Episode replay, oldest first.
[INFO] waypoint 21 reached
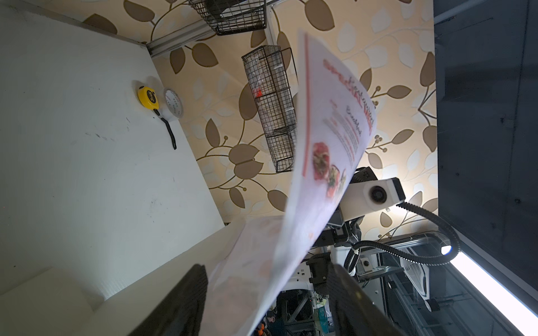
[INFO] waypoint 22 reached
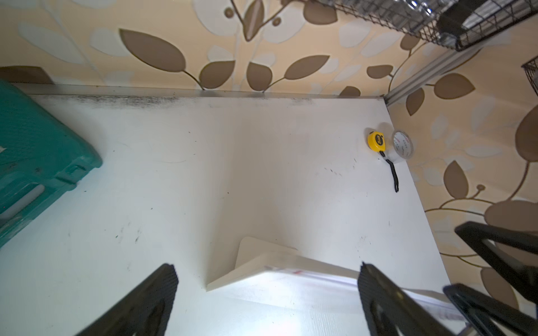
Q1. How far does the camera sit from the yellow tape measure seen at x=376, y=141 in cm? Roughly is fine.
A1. 59 cm

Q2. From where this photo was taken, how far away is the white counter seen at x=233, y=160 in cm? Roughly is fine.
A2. 44 cm

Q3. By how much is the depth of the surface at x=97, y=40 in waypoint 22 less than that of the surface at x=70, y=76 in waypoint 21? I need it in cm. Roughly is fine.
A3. 6 cm

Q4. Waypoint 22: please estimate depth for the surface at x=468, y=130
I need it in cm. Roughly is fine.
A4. 55 cm

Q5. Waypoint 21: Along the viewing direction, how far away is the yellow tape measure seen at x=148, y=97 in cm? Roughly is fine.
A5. 54 cm

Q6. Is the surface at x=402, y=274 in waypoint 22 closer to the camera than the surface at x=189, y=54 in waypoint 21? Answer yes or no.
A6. yes

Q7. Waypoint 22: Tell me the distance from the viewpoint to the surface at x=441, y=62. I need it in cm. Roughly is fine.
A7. 57 cm

